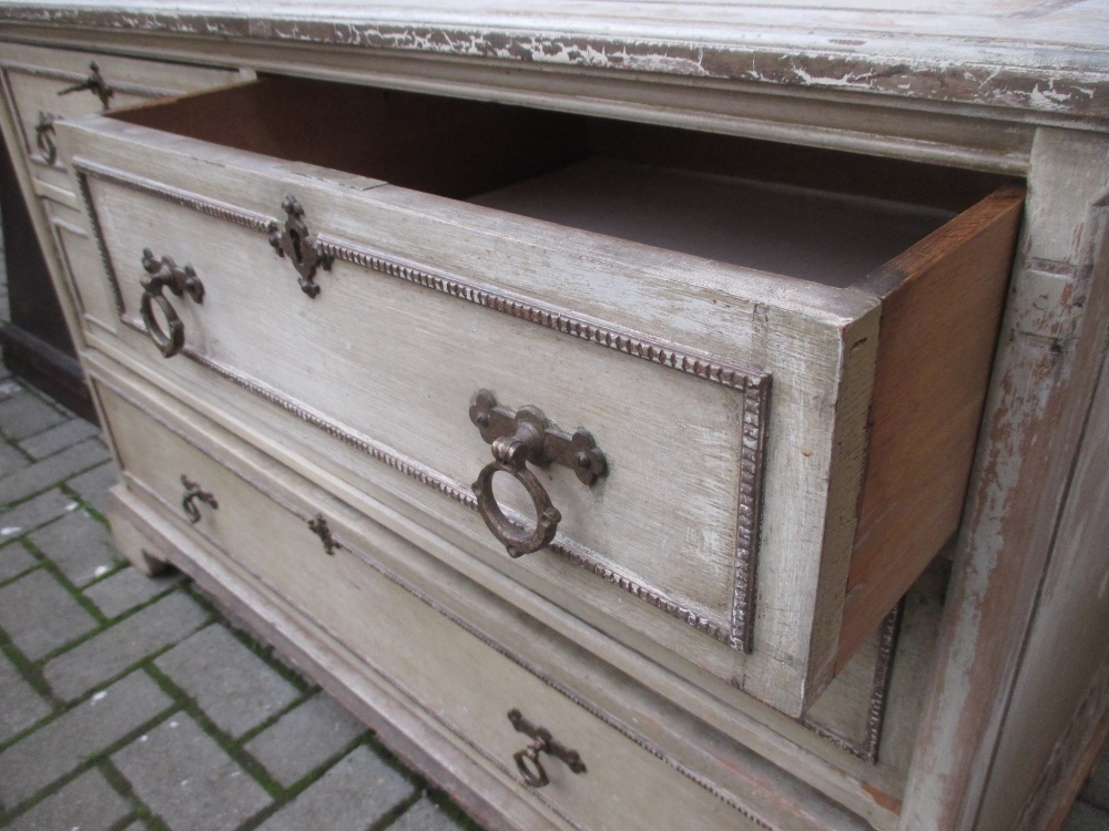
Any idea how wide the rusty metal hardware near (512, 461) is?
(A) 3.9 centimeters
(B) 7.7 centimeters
(B) 7.7 centimeters

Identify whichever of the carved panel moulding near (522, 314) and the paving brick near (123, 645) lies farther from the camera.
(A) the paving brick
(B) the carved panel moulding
(A) the paving brick

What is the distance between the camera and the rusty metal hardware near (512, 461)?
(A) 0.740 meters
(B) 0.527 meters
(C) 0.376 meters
(A) 0.740 meters

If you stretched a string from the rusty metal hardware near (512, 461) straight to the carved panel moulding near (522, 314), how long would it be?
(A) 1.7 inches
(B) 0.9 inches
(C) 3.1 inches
(C) 3.1 inches

